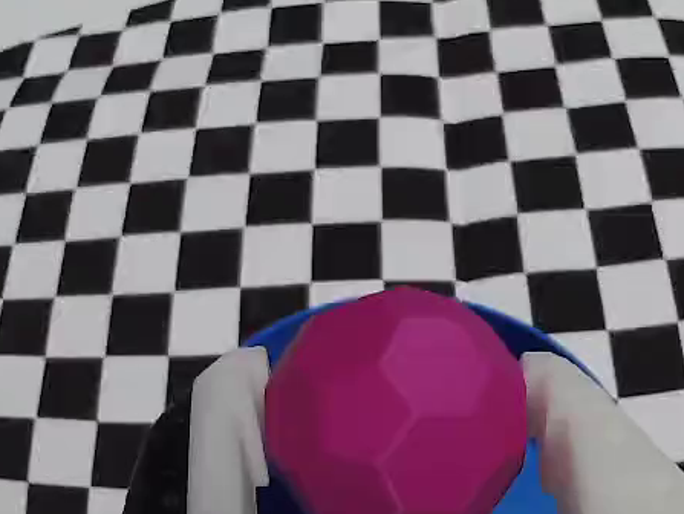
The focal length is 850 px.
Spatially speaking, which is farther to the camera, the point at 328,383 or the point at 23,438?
the point at 23,438

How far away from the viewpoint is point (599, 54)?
0.891 feet

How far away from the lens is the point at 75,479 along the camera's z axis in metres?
0.210

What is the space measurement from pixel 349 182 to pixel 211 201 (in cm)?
4.3

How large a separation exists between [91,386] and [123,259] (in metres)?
0.043

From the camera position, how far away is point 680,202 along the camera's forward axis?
0.235m

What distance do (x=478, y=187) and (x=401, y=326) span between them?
15.1 centimetres

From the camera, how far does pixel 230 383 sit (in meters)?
0.115

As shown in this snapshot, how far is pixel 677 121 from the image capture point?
0.822 ft

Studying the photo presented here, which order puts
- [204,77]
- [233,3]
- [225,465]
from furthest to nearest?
1. [233,3]
2. [204,77]
3. [225,465]

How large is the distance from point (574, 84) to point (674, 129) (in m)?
0.037

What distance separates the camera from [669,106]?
25.5cm

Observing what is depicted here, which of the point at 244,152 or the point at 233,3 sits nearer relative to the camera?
the point at 244,152

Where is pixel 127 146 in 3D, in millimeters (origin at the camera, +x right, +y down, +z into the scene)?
(-74, -37, 273)

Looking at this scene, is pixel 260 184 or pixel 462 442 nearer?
pixel 462 442

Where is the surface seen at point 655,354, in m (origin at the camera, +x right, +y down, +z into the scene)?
(0.083, 0.027, 0.212)

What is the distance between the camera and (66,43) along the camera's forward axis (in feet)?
1.025

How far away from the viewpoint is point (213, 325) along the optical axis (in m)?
0.233

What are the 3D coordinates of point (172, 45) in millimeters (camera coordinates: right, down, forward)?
(-66, -79, 303)

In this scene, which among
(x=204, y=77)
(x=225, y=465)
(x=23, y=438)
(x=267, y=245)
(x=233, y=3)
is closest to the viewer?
(x=225, y=465)

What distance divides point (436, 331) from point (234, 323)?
0.133 metres

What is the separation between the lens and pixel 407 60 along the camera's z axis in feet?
0.930

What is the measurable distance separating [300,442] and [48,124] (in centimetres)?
21.8
